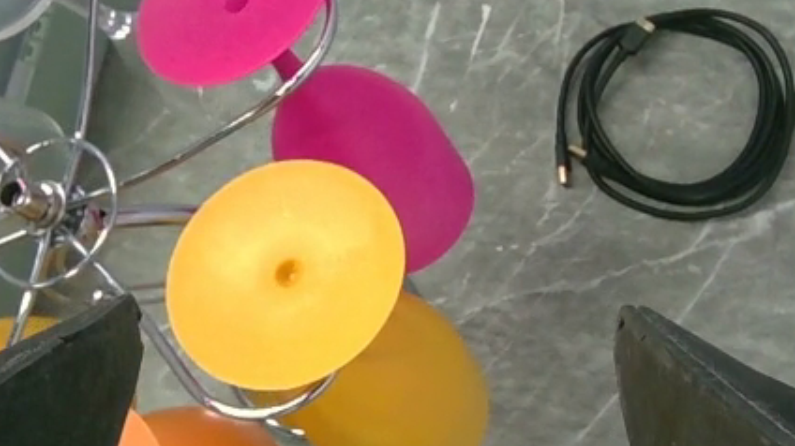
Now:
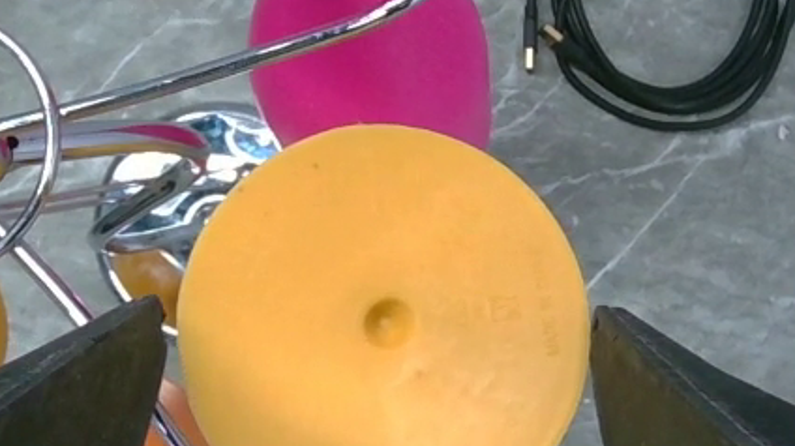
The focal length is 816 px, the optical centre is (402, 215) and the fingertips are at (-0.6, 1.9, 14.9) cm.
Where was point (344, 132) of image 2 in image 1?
[271, 167]
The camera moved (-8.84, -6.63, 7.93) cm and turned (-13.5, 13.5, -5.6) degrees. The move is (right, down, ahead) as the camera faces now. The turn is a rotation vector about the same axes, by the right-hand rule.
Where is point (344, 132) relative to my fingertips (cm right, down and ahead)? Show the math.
Same point in image 1: (271, 167)
Lens distortion: small
Corrected for the turn = (271, 167) rotated by (13.5, -13.5, 5.6) degrees = (66, -68)
Disparity in x = 66 − 344 = -278 px
Pixels from centre = 66 − 402 = -336 px
Depth = (focal length × move right − pixels from centre × move ahead) ÷ disparity = (816 × (-8.84) − (-336) × 7.93) ÷ (-278) = (-7213.44 − (-2664.48)) ÷ (-278) = -4548.96 ÷ (-278) = 16.4 cm
Right of the camera = (x − centre x) × depth ÷ focal length = (344 − 402) × 16.4 ÷ 816 = -1.2 cm
Down from the camera = (y − centre y) × depth ÷ focal length = (132 − 215) × 16.4 ÷ 816 = -1.7 cm
From the fingertips = (right, down, depth) − fingertips = (-1.2, -1.7, 16.4) − (-0.6, 1.9, 14.9) = (-0.6, -3.6, 1.5) cm
Between the fingers? no
